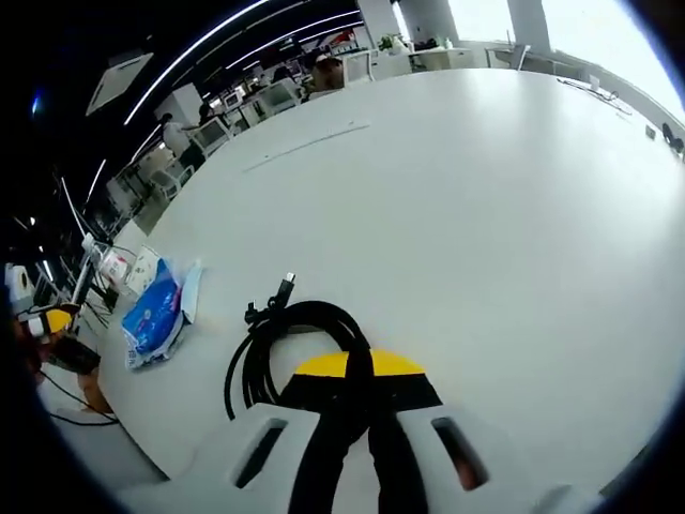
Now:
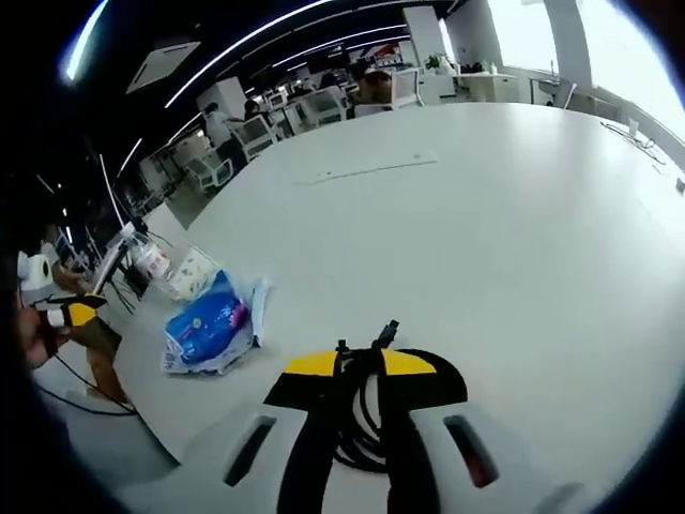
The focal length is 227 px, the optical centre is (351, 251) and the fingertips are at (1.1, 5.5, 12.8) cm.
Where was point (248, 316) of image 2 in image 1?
[181, 295]
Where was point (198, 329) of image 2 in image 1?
[149, 320]
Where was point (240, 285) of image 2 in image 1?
[180, 272]
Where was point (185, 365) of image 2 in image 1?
[141, 357]
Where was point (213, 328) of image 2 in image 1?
[159, 316]
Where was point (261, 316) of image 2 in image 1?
[195, 294]
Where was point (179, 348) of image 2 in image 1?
[134, 341]
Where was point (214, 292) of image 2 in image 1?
[158, 282]
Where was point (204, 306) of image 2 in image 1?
[152, 297]
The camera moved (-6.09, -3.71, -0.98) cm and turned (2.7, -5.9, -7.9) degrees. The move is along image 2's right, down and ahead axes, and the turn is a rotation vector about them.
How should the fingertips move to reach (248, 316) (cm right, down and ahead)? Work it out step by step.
Match in image 1: (181, 295)
Lens distortion: too large to triangulate
Depth ~ 24.3 cm
Right of the camera ~ -12.3 cm
Down from the camera ~ 7.8 cm
Offset = (right, down, depth) - fingertips = (-12.3, 7.8, 24.3) - (1.1, 5.5, 12.8) = (-13.4, 2.3, 11.5) cm
Between the fingers? no
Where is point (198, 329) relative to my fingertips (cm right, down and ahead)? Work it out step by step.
Match in image 1: (149, 320)
Lens distortion: too large to triangulate
Depth ~ 23.3 cm
Right of the camera ~ -20.0 cm
Down from the camera ~ 10.2 cm
Offset = (right, down, depth) - fingertips = (-20.0, 10.2, 23.3) - (1.1, 5.5, 12.8) = (-21.1, 4.7, 10.5) cm
Between the fingers? no
